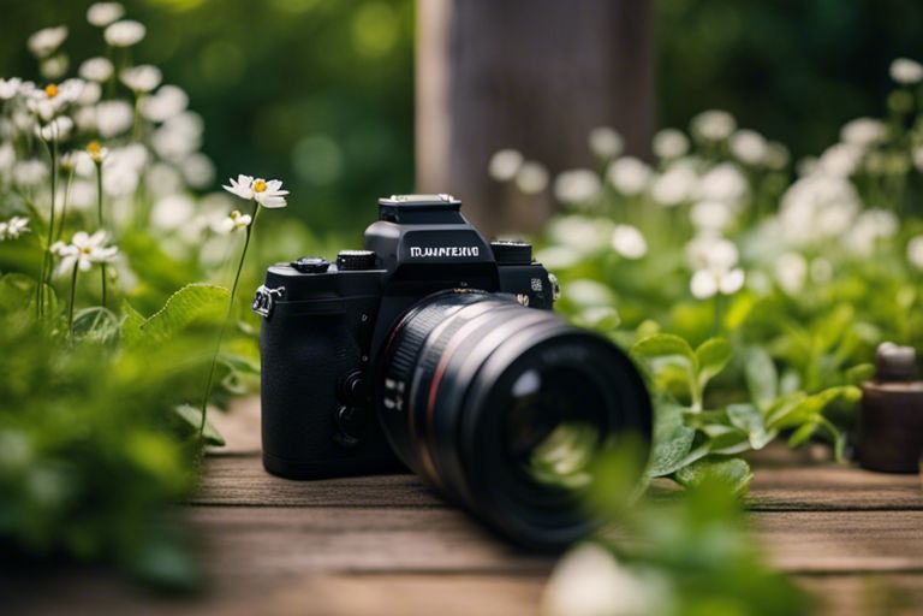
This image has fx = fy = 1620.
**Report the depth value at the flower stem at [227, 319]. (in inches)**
Maybe 25.2 in.

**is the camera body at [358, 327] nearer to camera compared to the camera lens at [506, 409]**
Nope

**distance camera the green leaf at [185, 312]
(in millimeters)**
Estimated at 642 mm.

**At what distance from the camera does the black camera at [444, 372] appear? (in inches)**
23.1 in from the camera.

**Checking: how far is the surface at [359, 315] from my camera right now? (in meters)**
0.664 m or so.

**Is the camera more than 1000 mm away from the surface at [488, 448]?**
Nope

